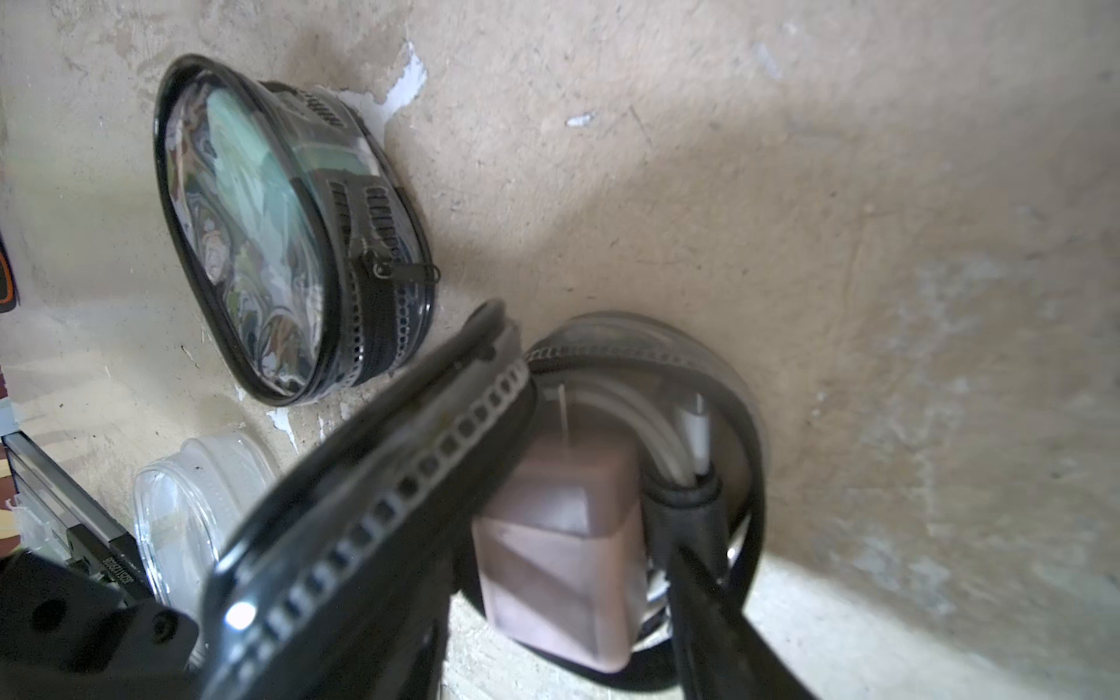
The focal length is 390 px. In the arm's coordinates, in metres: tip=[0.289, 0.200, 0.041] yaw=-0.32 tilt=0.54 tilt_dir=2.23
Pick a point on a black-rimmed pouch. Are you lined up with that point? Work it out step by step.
Black-rimmed pouch: at (755, 485)
Going straight down, the gripper lands at: (604, 506)
Gap right in the image ≈ 0.041 m
Gap up in the image ≈ 0.021 m
Image right, in the arm's axes = (cos(yaw), sin(yaw)) = (cos(-0.32), sin(-0.32)) = (0.949, -0.315)
Image up, in the arm's axes = (-sin(yaw), cos(yaw)) = (0.315, 0.949)
Move = gap right × image right + gap up × image up = 0.041 × (0.949, -0.315) + 0.021 × (0.315, 0.949) = (0.046, 0.007) m
Target = tip + move = (0.289, 0.200) + (0.046, 0.007) = (0.335, 0.207) m
Length of the move = √(0.046² + 0.007²) = 0.047 m
Lined up (within 0.02 m)? 0.047 ≥ 0.02, so no
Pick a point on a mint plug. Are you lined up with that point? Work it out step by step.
Mint plug: at (242, 146)
Going straight down, the gripper lands at: (604, 506)
Gap right in the image ≈ -0.101 m
Gap up in the image ≈ 0.101 m
Image right, in the arm's axes = (cos(yaw), sin(yaw)) = (cos(-0.32), sin(-0.32)) = (0.949, -0.315)
Image up, in the arm's axes = (-sin(yaw), cos(yaw)) = (0.315, 0.949)
Move = gap right × image right + gap up × image up = -0.101 × (0.949, -0.315) + 0.101 × (0.315, 0.949) = (-0.064, 0.128) m
Target = tip + move = (0.289, 0.200) + (-0.064, 0.128) = (0.225, 0.328) m
Length of the move = √((-0.064)² + 0.128²) = 0.143 m
Lined up (within 0.02 m)? 0.143 ≥ 0.02, so no
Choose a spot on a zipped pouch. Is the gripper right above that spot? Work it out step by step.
Zipped pouch: at (254, 242)
Going straight down, the gripper lands at: (604, 506)
Gap right in the image ≈ -0.107 m
Gap up in the image ≈ 0.076 m
Image right, in the arm's axes = (cos(yaw), sin(yaw)) = (cos(-0.32), sin(-0.32)) = (0.949, -0.315)
Image up, in the arm's axes = (-sin(yaw), cos(yaw)) = (0.315, 0.949)
Move = gap right × image right + gap up × image up = -0.107 × (0.949, -0.315) + 0.076 × (0.315, 0.949) = (-0.078, 0.106) m
Target = tip + move = (0.289, 0.200) + (-0.078, 0.106) = (0.211, 0.306) m
Length of the move = √((-0.078)² + 0.106²) = 0.132 m
Lined up (within 0.02 m)? 0.132 ≥ 0.02, so no
